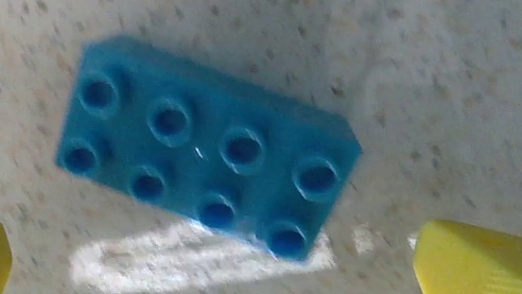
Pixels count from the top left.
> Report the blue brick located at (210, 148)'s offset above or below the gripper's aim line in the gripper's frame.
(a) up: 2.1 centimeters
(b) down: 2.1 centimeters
(a) up: 2.1 centimeters
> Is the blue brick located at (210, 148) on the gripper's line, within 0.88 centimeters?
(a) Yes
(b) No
(b) No
